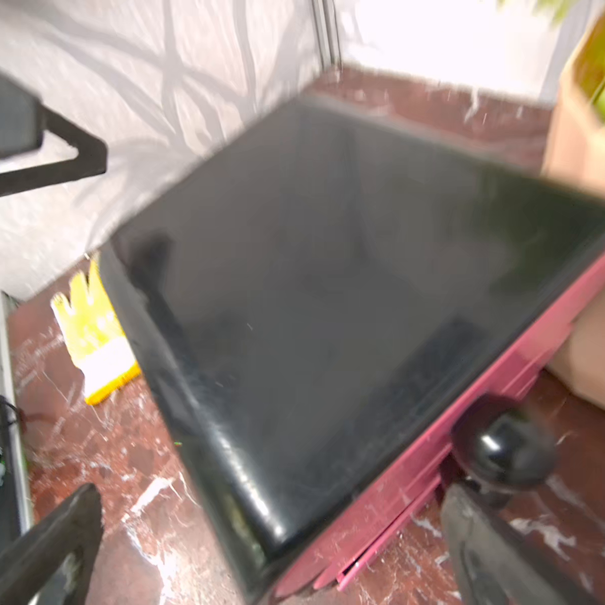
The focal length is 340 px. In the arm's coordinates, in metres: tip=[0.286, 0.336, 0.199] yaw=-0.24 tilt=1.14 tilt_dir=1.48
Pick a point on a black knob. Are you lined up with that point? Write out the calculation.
Black knob: pixel (502, 450)
Going straight down, the gripper lands at: (277, 503)
Error right in the picture: about 0.068 m
Error up in the picture: about 0.015 m
Picture right, in the arm's axes = (cos(yaw), sin(yaw)) = (cos(-0.24), sin(-0.24)) = (0.971, -0.238)
Picture up, in the arm's axes = (-sin(yaw), cos(yaw)) = (0.238, 0.971)
Move = error right * picture right + error up * picture up = 0.068 * (0.971, -0.238) + 0.015 * (0.238, 0.971) = (0.070, -0.002) m
New position = tip + move = (0.286, 0.336) + (0.070, -0.002) = (0.356, 0.334) m
Distance to move = sqrt(0.070^2 + (-0.002)^2) = 0.070 m
Lined up (within 0.02 m)? 0.070 >= 0.02, so no
